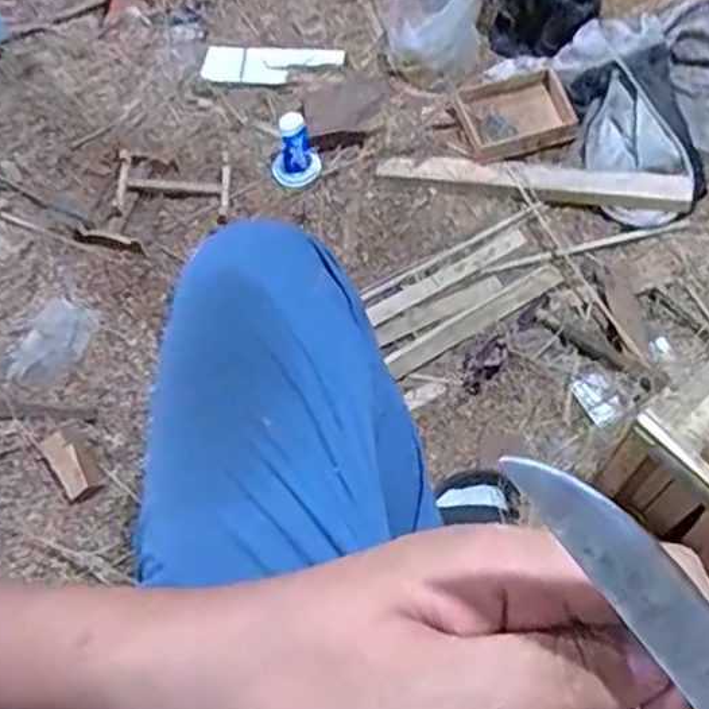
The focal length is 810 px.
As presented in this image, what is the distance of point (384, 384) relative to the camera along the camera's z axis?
656 millimetres

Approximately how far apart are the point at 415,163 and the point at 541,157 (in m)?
0.191

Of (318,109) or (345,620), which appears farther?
(318,109)

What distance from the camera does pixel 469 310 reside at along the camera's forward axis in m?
1.123

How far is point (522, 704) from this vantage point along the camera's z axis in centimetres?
18.3

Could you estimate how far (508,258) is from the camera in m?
1.157

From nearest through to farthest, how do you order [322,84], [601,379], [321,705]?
1. [321,705]
2. [601,379]
3. [322,84]

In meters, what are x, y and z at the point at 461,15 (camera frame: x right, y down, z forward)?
(0.170, -0.528, 1.265)

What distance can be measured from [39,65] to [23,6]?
0.465ft

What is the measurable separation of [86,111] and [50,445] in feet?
1.955

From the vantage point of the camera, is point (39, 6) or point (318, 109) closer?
point (318, 109)

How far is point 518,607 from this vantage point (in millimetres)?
198

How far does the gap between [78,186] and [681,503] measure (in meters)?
0.931

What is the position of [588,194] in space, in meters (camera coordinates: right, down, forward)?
(0.351, -0.238, 1.184)

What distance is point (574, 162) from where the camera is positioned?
3.927 ft

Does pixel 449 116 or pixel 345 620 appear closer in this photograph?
pixel 345 620

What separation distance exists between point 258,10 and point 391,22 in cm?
26.5

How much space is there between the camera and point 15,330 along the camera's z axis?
108.8cm

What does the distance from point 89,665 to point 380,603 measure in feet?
0.275

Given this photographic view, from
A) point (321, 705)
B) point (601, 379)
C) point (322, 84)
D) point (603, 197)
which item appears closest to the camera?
point (321, 705)

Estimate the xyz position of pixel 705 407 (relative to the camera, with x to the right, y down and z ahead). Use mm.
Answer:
(342, 52, 756)

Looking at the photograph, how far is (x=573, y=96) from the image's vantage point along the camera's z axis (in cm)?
121.8

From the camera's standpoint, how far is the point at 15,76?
1349 millimetres
